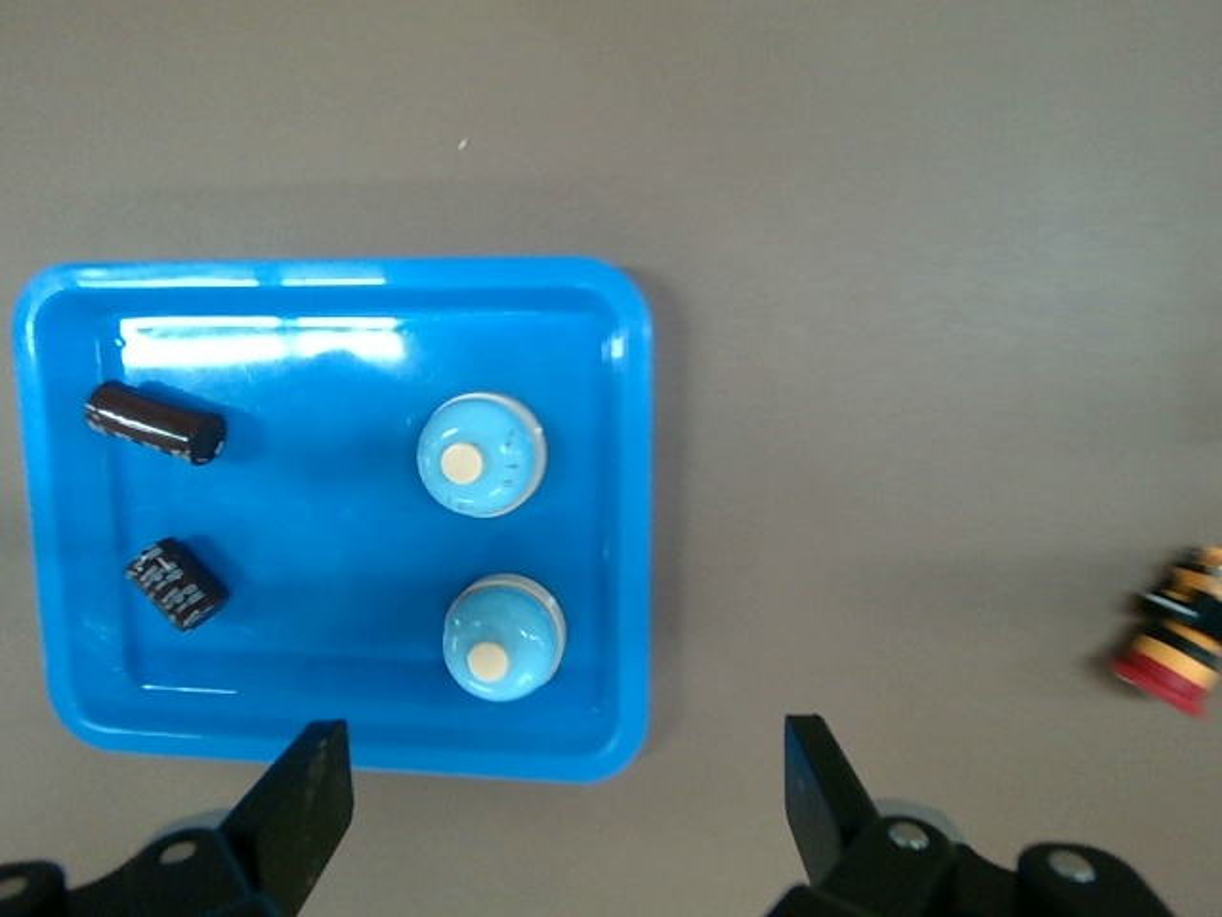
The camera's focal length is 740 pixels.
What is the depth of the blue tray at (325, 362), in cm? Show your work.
Actual span ≈ 32.4 cm
Opposite edges: (33, 519), (648, 519)
Span in the image = 648 - 33 = 615 px
Depth = focal length · actual span / span in the image = 740 · 32.4 / 615 = 39.0 cm
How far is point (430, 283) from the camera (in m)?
0.353
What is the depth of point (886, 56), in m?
0.347
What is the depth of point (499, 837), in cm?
42.2
